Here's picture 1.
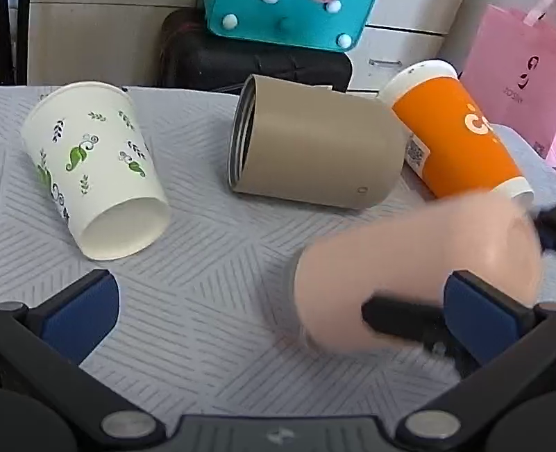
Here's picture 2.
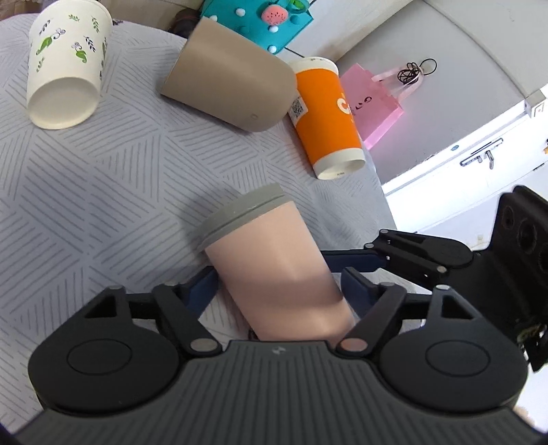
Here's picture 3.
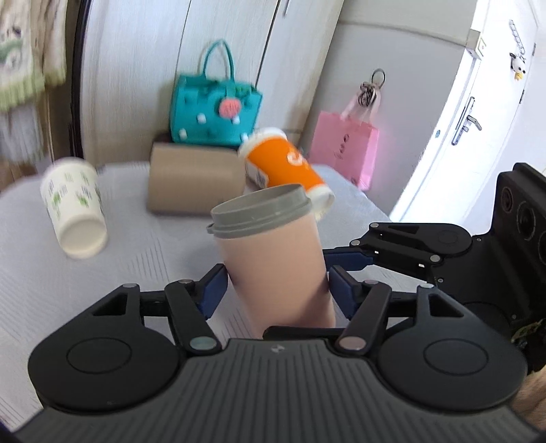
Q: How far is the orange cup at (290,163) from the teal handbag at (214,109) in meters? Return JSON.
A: {"answer_m": 0.531}
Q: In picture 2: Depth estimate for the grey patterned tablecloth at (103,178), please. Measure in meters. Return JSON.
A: {"answer_m": 0.131}
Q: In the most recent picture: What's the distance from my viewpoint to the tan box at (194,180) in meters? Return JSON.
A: {"answer_m": 0.247}
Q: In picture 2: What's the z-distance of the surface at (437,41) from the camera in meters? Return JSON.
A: {"answer_m": 0.682}
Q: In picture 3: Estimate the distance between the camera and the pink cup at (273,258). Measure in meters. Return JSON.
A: {"answer_m": 0.121}
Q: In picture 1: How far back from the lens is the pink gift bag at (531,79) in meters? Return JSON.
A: {"answer_m": 0.936}
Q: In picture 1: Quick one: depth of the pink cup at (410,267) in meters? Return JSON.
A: {"answer_m": 0.197}
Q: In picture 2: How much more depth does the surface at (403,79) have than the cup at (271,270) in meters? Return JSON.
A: {"answer_m": 0.651}
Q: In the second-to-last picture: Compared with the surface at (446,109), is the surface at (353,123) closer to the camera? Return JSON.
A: {"answer": true}
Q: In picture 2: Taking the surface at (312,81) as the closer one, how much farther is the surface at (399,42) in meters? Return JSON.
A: {"answer_m": 0.552}
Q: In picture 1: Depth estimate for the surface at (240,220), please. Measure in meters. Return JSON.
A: {"answer_m": 0.317}
